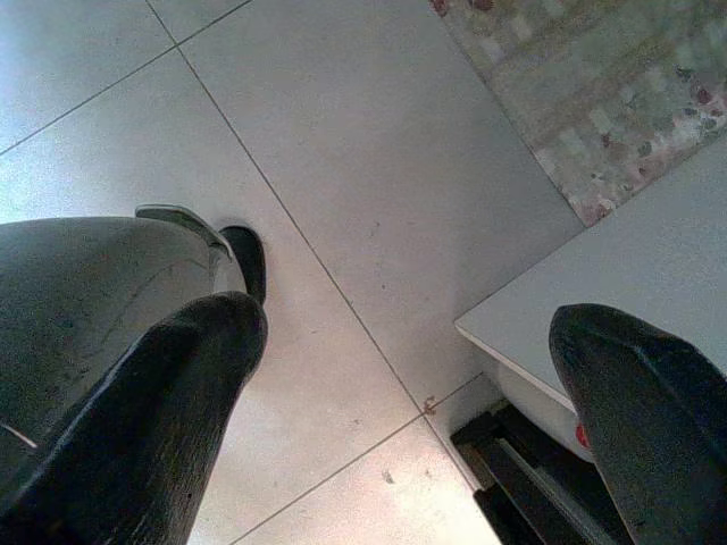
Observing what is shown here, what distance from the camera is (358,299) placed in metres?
0.618

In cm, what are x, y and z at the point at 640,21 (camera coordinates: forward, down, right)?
(62.5, -33.7, 37.7)

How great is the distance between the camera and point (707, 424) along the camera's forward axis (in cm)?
6.1

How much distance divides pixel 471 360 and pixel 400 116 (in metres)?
0.348

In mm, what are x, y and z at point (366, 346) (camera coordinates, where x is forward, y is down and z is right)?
(627, 107, 3)

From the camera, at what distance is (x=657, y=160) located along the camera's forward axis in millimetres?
649

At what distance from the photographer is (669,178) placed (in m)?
0.623

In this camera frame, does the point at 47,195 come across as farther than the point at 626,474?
Yes

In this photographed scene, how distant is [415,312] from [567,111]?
345 millimetres

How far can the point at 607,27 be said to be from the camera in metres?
0.620

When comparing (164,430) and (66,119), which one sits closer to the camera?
(164,430)

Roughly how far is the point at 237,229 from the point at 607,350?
54.3cm

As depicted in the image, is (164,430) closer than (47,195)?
Yes

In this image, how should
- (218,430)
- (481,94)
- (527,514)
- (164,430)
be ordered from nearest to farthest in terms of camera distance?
(164,430) → (218,430) → (527,514) → (481,94)

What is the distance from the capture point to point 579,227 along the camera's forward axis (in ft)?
2.113

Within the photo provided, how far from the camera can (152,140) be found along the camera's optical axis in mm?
568

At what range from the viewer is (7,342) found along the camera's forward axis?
0.322ft

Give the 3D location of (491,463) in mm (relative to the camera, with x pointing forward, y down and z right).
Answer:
(557, 238, 155)

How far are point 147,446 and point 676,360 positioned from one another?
7.6 cm

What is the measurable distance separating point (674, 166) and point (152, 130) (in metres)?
0.705

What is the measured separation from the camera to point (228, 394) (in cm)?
9.1

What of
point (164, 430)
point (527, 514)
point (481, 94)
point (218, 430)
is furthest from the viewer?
point (481, 94)

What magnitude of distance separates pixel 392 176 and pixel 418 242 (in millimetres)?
94
